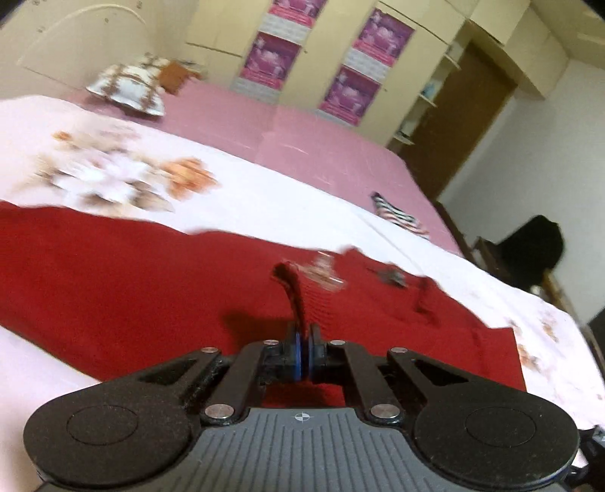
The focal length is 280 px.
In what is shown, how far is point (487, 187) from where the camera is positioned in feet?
8.83

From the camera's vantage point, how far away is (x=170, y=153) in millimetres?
315

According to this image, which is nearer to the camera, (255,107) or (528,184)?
(255,107)

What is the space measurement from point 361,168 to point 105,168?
3.980 feet

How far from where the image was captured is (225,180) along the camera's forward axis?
0.32m

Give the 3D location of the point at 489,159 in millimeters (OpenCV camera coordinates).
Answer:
(2210, -1261, 2679)

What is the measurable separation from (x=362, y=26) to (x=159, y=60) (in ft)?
5.13

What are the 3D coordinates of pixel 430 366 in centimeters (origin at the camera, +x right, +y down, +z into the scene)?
(4.3, 3.4, 8.6)

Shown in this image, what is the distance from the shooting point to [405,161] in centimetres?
304.4

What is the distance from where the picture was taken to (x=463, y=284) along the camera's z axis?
418 mm

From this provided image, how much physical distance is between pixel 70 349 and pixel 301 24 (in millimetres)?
2507

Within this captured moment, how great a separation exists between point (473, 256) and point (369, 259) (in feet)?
7.96

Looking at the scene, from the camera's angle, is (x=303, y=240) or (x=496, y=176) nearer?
(x=303, y=240)

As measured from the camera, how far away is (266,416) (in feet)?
0.21

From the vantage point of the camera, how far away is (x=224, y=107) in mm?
1368

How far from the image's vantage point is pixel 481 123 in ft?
8.47
